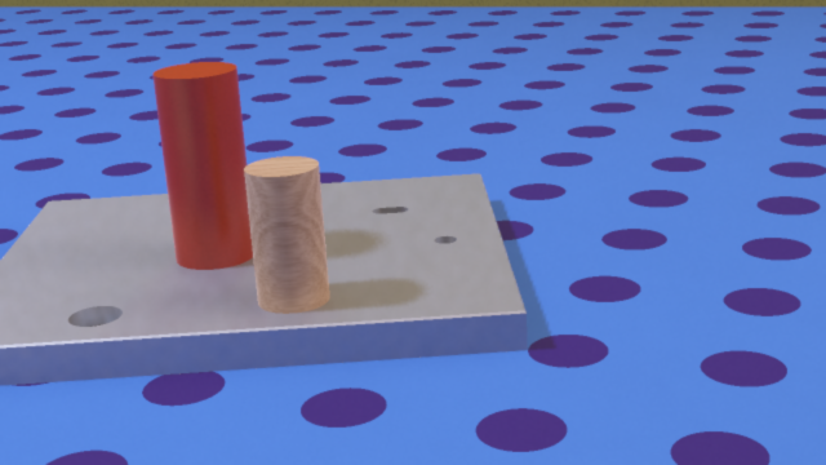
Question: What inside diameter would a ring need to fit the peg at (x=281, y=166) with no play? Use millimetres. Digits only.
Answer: 18

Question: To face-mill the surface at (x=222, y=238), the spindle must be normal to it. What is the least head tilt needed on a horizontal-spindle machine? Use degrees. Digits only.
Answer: 0

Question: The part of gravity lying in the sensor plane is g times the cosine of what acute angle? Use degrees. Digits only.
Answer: 19

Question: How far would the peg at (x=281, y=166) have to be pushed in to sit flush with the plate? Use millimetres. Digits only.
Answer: 35

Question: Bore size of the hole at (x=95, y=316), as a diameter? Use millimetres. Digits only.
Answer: 13

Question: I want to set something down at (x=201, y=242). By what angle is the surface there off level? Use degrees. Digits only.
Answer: 90

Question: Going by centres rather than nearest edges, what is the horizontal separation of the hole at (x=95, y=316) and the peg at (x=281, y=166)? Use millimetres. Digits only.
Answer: 49

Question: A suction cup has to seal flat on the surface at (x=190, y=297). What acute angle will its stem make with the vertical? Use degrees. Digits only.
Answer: 0

